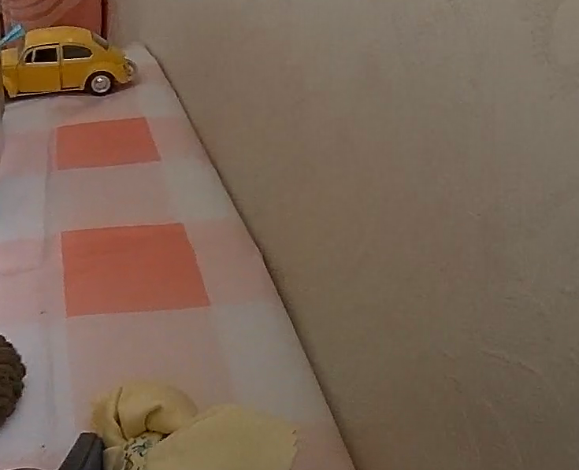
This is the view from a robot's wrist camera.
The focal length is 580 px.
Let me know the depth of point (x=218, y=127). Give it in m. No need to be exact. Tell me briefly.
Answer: The camera sees point (x=218, y=127) at a depth of 0.31 m.
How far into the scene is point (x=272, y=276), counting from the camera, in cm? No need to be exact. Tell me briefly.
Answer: From where the picture was taken, point (x=272, y=276) is about 25 cm away.
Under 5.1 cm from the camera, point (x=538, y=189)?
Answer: no
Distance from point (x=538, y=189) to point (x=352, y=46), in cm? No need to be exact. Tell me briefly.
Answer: From point (x=352, y=46) to point (x=538, y=189) it is 9 cm.
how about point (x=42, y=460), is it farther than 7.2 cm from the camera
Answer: yes
